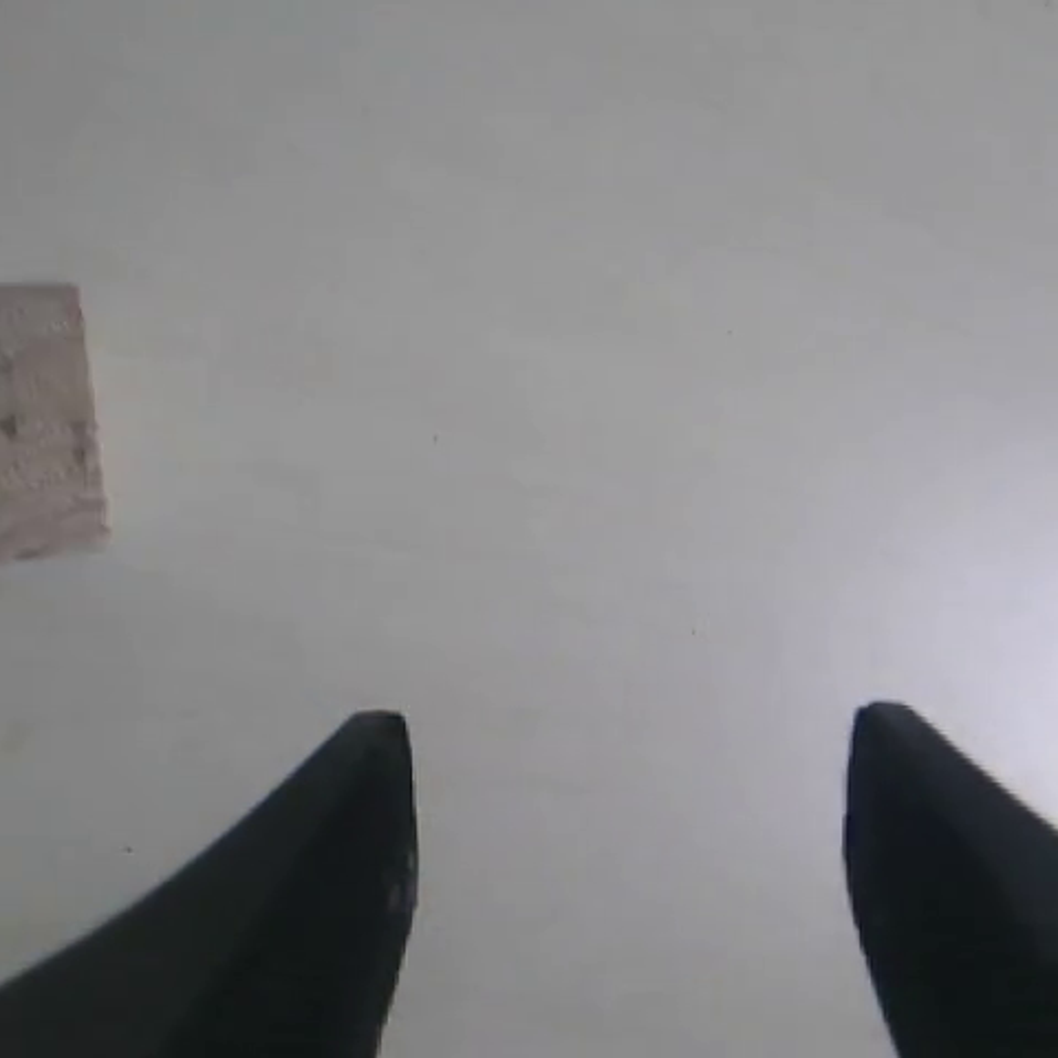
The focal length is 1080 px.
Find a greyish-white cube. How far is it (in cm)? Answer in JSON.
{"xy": [7, 428], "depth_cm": 18.8}
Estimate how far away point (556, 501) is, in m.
0.29
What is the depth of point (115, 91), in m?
0.24
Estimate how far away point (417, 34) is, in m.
0.28
